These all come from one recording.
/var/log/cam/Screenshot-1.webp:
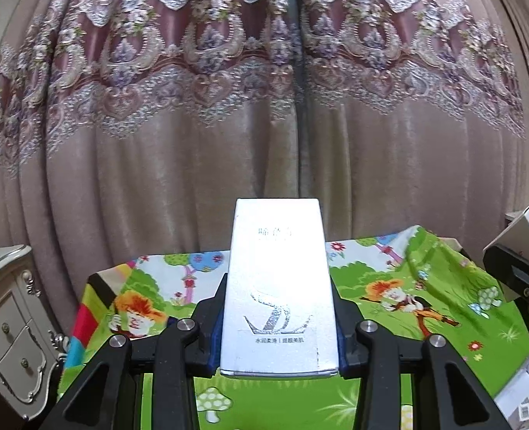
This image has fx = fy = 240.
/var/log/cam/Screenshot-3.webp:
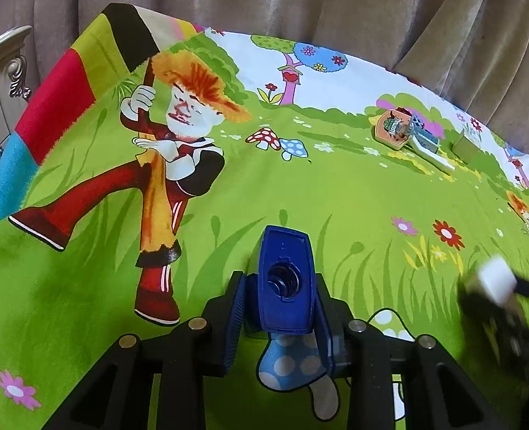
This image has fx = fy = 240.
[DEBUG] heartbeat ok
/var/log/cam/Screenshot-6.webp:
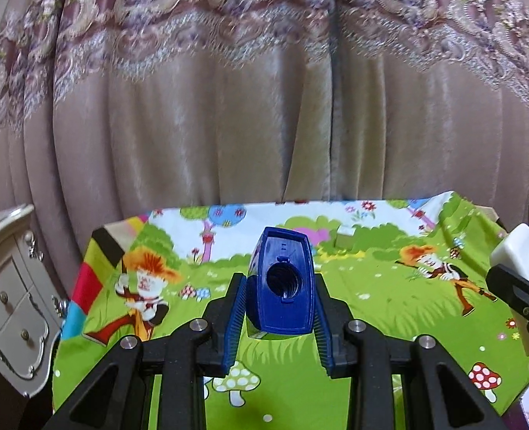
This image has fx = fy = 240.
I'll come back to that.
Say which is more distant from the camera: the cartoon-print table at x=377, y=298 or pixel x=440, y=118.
pixel x=440, y=118

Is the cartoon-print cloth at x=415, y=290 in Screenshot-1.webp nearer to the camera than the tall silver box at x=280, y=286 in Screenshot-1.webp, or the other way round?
tall silver box

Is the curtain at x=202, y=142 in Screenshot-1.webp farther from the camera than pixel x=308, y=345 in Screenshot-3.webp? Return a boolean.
true

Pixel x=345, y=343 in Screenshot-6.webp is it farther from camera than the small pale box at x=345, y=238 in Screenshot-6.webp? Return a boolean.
false

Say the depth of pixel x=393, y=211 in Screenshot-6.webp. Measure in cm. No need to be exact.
64

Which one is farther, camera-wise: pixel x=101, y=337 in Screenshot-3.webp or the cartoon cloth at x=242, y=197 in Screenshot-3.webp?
cartoon cloth at x=242, y=197 in Screenshot-3.webp

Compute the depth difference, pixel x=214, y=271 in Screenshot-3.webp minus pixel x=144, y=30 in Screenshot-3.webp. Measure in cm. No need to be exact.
-2

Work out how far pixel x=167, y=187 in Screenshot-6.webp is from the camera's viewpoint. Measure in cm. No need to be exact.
61

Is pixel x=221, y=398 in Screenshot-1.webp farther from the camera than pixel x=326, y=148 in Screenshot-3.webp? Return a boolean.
true

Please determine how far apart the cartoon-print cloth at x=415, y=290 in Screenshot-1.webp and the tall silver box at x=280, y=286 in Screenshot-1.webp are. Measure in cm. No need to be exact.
57

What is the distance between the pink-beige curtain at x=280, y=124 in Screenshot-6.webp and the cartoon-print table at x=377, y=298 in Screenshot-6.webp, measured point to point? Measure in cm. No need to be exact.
45

